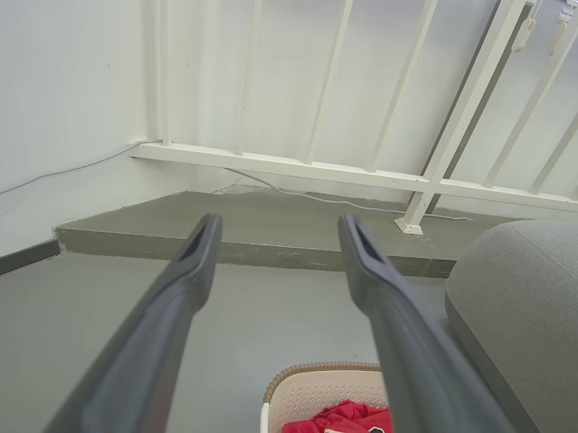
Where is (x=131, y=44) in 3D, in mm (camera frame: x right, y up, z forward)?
(-340, 373, 596)

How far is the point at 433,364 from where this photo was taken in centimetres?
6.3

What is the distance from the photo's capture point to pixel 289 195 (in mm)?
1029

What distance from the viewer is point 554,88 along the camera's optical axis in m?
0.842

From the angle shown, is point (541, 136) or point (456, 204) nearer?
point (541, 136)

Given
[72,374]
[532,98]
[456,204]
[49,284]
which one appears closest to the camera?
[72,374]

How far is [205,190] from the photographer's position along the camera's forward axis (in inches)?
38.07

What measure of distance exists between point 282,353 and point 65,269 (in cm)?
53.9

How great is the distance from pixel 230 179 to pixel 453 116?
0.693 meters

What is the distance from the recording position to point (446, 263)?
0.893 metres

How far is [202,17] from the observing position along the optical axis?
69.0cm

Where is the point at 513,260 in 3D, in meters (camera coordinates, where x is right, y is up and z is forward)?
(0.415, -0.082, 0.563)

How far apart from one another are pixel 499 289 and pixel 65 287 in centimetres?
89.4

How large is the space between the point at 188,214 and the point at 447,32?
0.884 meters

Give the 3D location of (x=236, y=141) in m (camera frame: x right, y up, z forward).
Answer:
(-0.136, 0.197, 0.756)

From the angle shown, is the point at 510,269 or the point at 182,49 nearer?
the point at 510,269

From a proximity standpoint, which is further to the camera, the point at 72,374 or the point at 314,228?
the point at 314,228

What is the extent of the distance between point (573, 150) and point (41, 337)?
148.8 centimetres

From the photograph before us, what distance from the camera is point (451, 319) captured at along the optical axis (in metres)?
0.709

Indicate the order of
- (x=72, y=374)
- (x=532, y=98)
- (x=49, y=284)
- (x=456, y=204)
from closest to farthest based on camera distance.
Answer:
(x=72, y=374)
(x=49, y=284)
(x=532, y=98)
(x=456, y=204)

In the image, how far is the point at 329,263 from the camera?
833 mm

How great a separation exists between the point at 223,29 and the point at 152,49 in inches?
8.46

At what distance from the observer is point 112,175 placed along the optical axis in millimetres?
706
